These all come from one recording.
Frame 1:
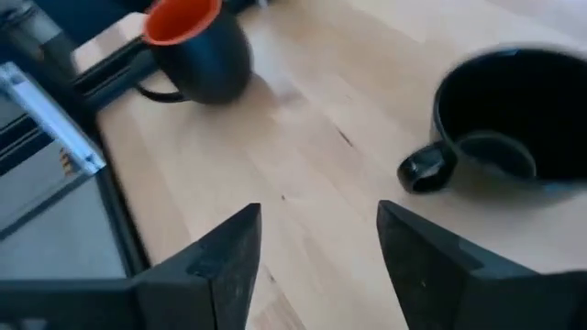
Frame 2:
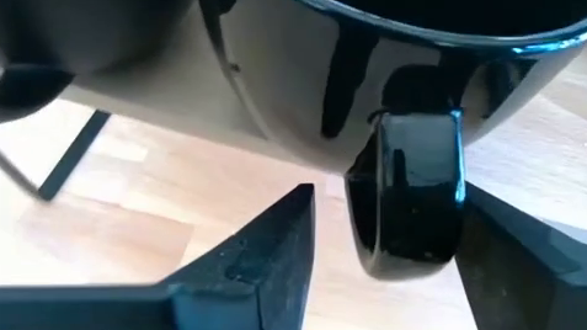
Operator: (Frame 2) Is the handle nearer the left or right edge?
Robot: left
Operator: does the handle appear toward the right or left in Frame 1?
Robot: right
